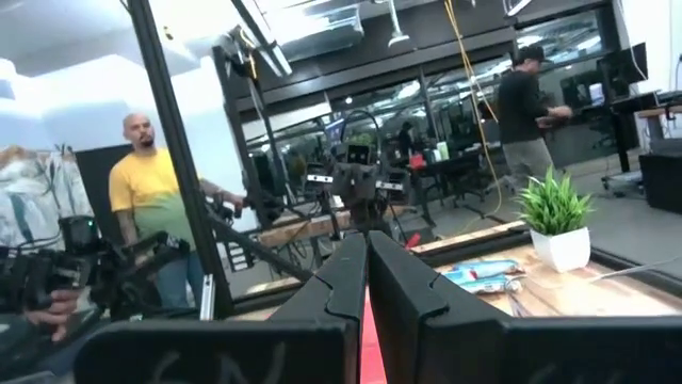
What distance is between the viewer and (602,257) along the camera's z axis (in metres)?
0.57

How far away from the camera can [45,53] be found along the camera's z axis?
3.12 metres

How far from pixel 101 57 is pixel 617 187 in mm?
5336

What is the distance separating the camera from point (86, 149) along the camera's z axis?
9.139ft

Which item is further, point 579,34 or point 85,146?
point 579,34

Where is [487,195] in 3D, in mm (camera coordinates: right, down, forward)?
(1971, 72, 4594)

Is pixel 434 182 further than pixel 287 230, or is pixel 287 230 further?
pixel 434 182

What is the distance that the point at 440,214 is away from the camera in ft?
15.68

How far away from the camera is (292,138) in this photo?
413.6cm

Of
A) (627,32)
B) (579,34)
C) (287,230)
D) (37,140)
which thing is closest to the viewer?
(287,230)

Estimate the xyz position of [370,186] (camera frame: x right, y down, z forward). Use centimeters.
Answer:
(5.3, -0.7, 58.3)

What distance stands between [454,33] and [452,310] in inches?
197.52

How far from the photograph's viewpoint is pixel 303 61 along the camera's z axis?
14.914 ft

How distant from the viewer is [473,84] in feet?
14.60

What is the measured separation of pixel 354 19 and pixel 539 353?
4.41 metres

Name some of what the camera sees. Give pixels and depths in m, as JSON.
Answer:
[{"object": "yellow shirt", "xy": [144, 192], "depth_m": 2.047}]

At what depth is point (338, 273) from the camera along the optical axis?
0.247 feet

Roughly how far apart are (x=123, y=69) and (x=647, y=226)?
4689mm
